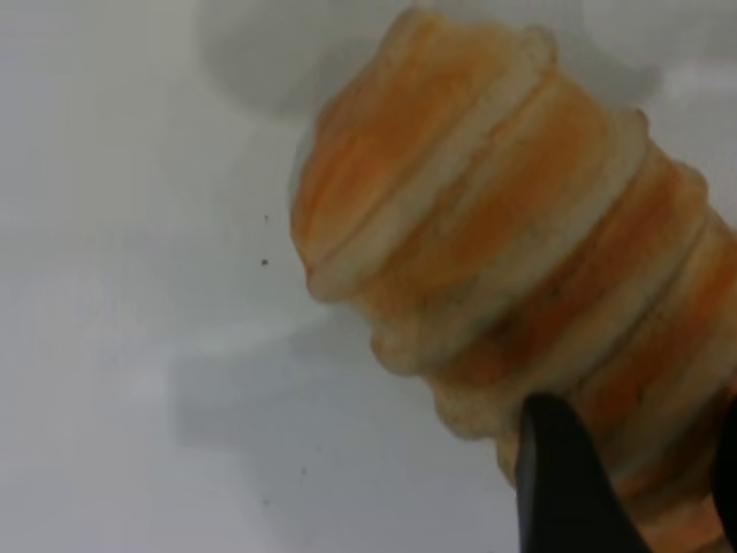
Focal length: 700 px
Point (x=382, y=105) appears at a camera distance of 0.122 metres.
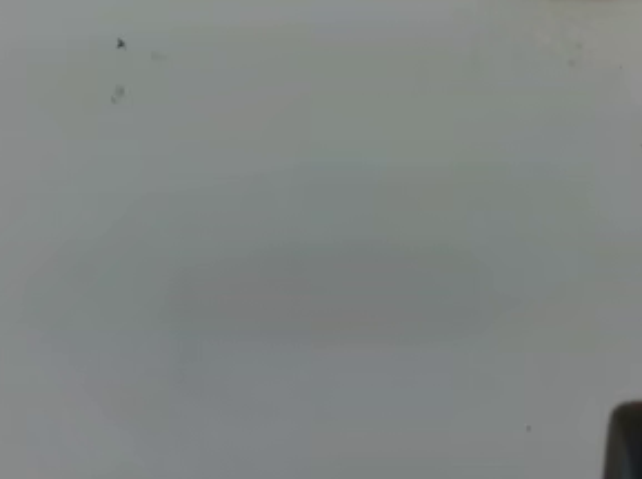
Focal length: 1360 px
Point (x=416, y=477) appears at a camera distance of 0.435 metres.
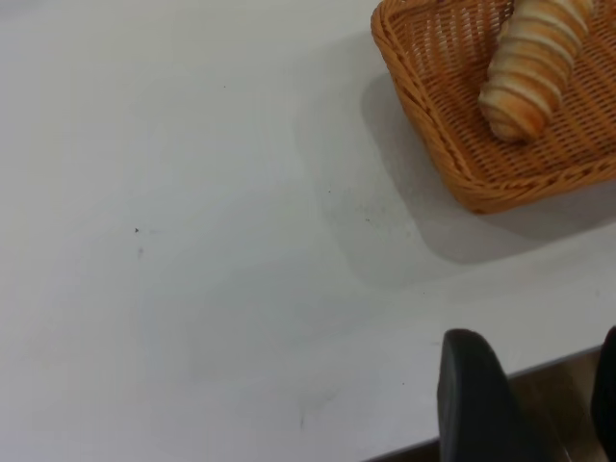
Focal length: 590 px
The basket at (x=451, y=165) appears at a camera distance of 0.382 metres.
